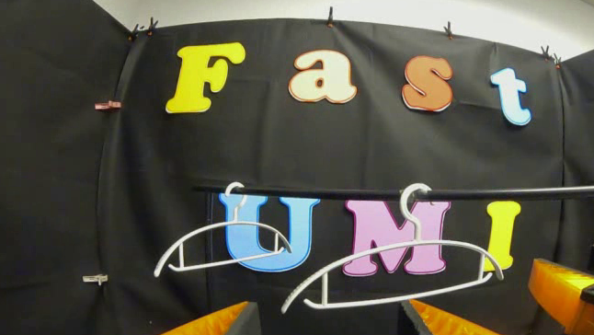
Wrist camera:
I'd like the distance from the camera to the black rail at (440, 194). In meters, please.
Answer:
0.366
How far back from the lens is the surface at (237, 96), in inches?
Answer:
38.5
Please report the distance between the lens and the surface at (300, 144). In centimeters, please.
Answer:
93.7
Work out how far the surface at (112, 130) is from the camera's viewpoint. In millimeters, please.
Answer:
973
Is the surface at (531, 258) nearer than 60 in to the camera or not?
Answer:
Yes.
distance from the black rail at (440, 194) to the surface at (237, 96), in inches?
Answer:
31.5
